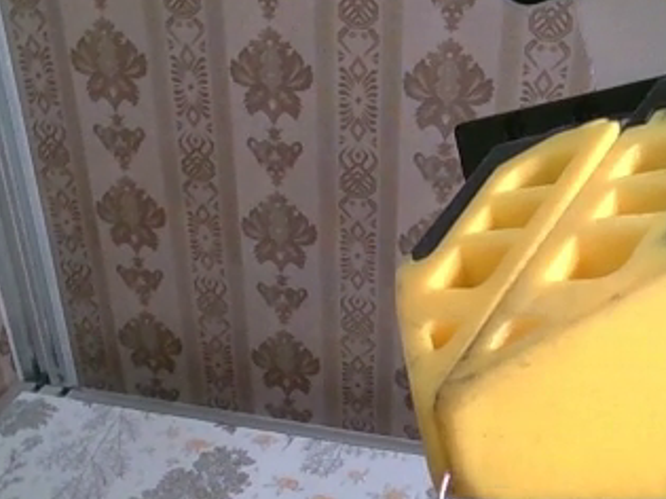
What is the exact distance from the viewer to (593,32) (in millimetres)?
161

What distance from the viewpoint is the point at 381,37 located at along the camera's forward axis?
63.4 centimetres

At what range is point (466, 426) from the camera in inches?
3.68

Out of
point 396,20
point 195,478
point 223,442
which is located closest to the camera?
point 396,20

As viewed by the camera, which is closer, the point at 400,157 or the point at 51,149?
the point at 400,157

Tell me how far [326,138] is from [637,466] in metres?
0.599

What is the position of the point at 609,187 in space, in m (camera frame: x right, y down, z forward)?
(0.039, -0.009, 0.115)

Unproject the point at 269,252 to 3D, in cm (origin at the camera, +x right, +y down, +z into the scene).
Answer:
(-5.5, 0.4, 74.1)

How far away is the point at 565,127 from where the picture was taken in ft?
0.507

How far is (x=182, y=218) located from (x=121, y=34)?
0.160 meters

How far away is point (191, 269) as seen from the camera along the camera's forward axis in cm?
77.2

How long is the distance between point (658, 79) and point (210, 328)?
0.681m

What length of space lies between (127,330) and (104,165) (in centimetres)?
17.0

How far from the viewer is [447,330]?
10.7cm

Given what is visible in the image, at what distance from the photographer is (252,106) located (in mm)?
688

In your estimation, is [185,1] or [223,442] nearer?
[185,1]

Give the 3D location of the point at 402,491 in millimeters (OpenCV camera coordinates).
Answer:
(56, 196, 650)

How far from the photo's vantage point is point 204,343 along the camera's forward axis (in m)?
0.804

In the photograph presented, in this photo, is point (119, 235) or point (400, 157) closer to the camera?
point (400, 157)

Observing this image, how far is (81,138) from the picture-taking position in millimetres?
746

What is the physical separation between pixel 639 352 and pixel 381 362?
2.200 feet

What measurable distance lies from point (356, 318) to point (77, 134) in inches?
11.50

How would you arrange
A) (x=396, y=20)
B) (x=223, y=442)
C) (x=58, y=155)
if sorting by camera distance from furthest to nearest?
1. (x=58, y=155)
2. (x=223, y=442)
3. (x=396, y=20)
